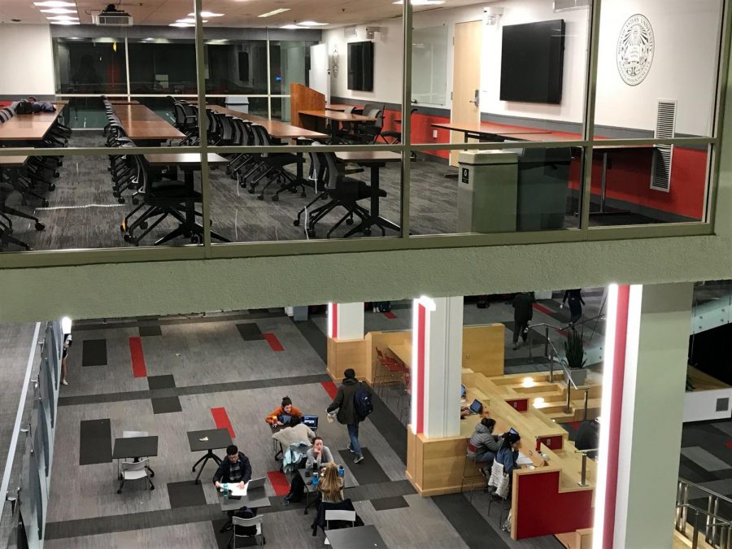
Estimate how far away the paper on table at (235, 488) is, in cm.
998.4
